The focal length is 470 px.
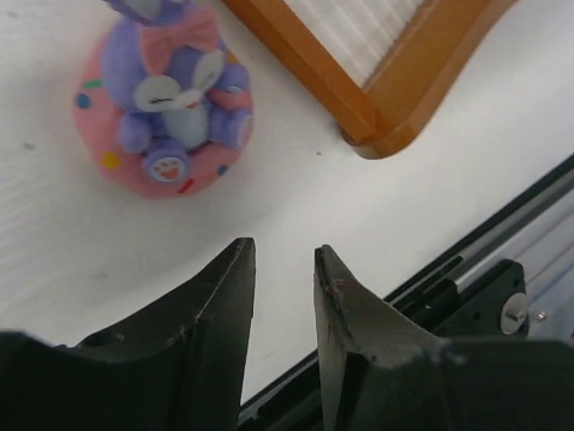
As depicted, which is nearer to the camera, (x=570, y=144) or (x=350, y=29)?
(x=350, y=29)

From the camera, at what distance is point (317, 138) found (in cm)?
21.2

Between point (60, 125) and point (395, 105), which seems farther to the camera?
point (395, 105)

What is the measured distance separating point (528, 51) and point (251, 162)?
0.623 ft

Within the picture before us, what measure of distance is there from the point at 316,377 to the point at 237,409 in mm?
138

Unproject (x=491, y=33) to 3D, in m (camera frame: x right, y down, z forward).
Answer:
(0.112, -0.100, 0.251)

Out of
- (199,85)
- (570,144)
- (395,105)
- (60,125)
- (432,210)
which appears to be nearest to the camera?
(199,85)

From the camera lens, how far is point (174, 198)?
0.609ft

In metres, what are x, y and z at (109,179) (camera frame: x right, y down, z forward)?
(-0.064, -0.013, 0.171)

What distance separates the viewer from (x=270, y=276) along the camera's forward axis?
0.714ft

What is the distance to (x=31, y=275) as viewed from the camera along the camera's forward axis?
0.167 metres

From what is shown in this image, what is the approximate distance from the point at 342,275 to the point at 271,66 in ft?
0.363

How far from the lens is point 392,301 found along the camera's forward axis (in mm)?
264

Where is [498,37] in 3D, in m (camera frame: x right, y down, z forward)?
(0.118, -0.099, 0.255)

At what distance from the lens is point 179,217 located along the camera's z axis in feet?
0.618

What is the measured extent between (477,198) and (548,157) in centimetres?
7.2

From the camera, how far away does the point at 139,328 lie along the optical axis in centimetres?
8.1

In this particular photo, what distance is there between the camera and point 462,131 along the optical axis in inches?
10.17

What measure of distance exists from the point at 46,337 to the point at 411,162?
0.183 metres

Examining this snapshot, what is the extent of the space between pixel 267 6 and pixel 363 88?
71 millimetres

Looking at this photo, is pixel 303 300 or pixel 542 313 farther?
pixel 542 313

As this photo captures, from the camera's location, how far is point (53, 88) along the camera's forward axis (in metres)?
0.155

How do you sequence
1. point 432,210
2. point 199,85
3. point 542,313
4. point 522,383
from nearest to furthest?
point 522,383, point 199,85, point 432,210, point 542,313
